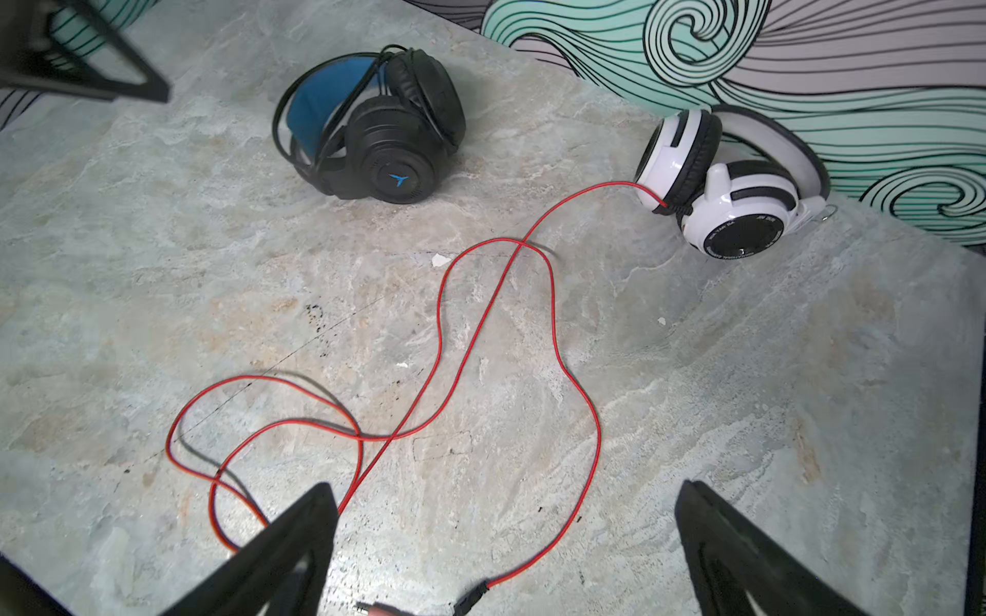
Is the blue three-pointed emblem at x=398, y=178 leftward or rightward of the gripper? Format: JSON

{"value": "left"}

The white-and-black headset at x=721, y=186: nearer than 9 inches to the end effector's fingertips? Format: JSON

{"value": false}

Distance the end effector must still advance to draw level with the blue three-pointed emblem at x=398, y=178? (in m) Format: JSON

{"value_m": 0.307}

